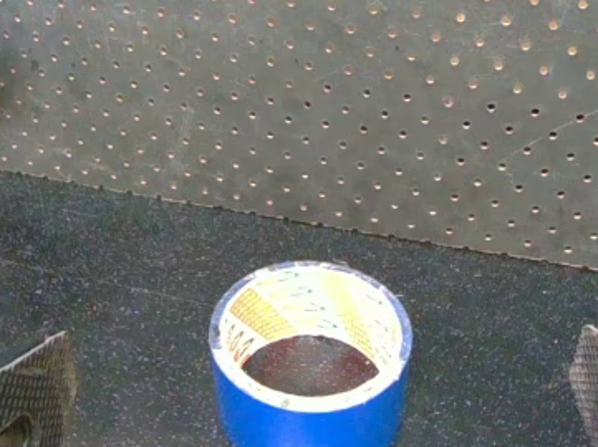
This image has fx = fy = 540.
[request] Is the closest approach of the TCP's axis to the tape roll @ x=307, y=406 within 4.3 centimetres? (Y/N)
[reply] N
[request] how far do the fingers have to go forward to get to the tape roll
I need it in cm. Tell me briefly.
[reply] Around 6.4 centimetres forward.
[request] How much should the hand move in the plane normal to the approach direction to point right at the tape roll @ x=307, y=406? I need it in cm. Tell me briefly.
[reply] Move 0.8 centimetres left and 10.0 centimetres down.
